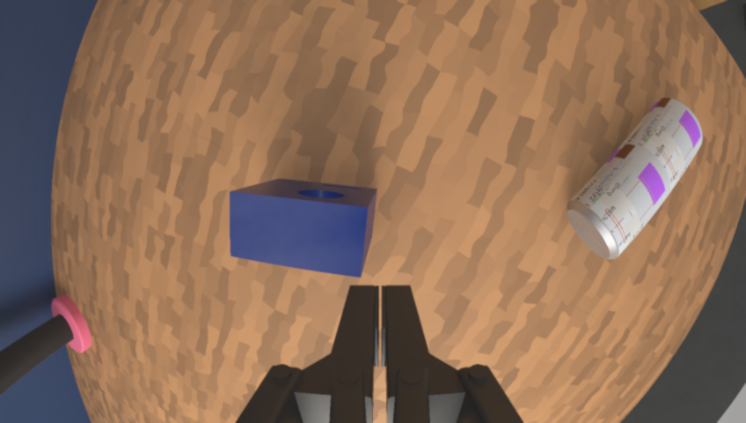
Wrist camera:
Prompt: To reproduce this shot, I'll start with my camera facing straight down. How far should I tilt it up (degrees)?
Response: ~12°

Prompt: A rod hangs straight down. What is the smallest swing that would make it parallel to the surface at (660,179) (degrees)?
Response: ~83°

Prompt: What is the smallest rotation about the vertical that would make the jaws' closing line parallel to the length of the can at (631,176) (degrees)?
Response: ~42°

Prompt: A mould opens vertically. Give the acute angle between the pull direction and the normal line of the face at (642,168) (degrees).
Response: ~40°

